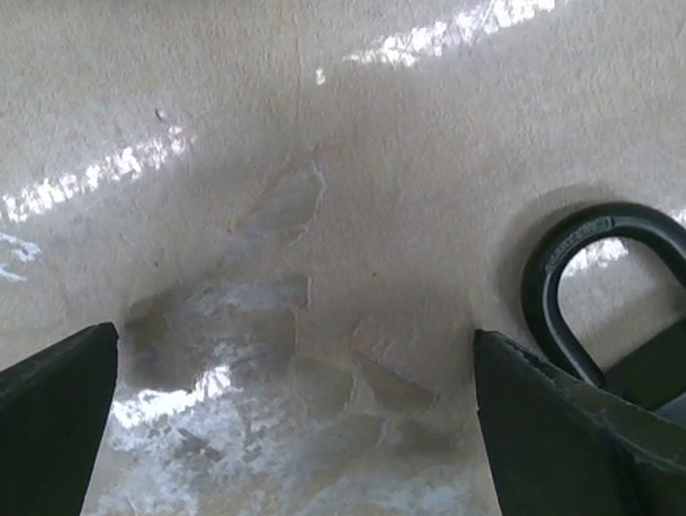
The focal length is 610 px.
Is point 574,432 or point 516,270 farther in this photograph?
point 516,270

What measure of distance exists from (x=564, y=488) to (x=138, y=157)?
0.114 metres

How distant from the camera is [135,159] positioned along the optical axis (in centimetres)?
14.5

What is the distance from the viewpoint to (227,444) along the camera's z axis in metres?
0.163

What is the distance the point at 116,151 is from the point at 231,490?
94mm

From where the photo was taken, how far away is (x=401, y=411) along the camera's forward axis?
6.29 inches

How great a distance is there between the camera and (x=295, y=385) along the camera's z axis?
0.520ft

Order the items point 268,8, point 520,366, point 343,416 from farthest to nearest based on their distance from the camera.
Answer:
point 343,416 > point 268,8 > point 520,366

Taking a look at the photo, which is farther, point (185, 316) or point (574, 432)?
point (185, 316)

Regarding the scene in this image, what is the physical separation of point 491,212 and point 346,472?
0.256ft

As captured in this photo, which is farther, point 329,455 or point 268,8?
point 329,455

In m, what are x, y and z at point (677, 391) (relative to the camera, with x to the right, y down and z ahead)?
(0.071, 0.028, 0.132)

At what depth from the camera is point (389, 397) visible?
15.9 cm

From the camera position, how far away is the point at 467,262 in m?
0.150

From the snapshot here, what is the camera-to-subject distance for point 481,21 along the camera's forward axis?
137 millimetres

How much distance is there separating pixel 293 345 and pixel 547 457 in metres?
0.072

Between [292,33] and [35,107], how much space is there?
0.210 feet

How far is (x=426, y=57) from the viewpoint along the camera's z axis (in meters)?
0.139

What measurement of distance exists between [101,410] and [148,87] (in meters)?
0.075

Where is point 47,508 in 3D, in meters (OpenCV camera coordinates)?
(-0.054, 0.045, 0.110)

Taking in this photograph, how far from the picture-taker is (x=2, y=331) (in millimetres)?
156

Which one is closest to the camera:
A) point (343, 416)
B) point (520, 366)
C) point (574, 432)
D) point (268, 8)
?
point (574, 432)

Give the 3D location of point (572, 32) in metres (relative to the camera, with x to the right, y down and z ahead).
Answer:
(0.052, -0.051, 0.137)
